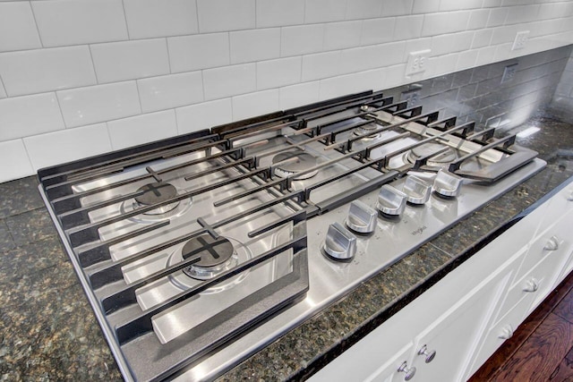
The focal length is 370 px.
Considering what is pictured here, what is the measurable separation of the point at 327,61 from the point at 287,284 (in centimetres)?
85

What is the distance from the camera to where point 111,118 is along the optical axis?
33.8 inches

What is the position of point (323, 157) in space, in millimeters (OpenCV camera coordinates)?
(93, -85, 920)

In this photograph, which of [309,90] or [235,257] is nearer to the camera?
[235,257]

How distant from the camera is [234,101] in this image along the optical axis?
3.37ft

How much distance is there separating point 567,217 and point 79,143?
142cm

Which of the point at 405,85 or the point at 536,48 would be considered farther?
the point at 536,48

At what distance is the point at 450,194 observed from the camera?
763 millimetres

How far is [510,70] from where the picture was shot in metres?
1.83

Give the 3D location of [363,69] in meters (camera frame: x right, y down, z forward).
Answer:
(0.27, -0.42, 1.29)

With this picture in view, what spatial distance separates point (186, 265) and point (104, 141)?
51 cm

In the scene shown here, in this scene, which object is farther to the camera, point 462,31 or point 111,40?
point 462,31

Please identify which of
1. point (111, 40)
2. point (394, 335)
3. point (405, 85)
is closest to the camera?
point (394, 335)

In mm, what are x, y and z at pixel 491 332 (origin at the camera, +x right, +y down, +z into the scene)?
(632, 437, 1141)

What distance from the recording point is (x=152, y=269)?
0.60m

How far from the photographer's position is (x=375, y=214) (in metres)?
0.65

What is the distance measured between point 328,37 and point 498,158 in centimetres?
60

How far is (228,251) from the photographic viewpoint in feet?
1.94

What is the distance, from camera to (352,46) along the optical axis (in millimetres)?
1210

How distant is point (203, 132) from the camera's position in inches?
38.1

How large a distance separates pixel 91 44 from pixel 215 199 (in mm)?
411

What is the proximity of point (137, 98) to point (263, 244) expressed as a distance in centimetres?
49

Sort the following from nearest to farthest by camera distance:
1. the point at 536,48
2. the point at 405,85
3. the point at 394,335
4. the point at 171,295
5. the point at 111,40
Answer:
the point at 171,295, the point at 394,335, the point at 111,40, the point at 405,85, the point at 536,48
